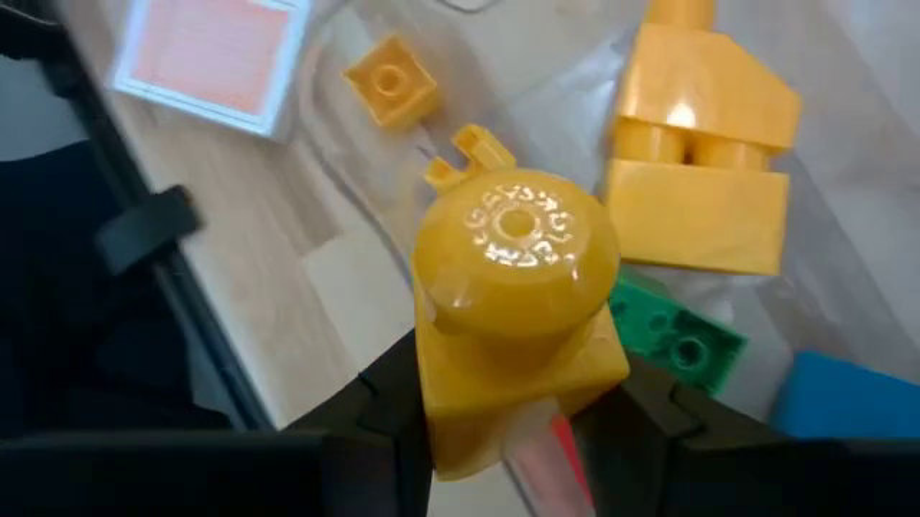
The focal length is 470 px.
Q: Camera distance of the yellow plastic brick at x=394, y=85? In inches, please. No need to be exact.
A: Approximately 8 in
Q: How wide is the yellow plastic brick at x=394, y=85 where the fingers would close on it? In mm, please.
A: Approximately 30 mm
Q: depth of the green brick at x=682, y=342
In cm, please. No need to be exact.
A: Approximately 18 cm
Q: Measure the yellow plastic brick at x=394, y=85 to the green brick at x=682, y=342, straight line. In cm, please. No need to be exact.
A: Approximately 16 cm
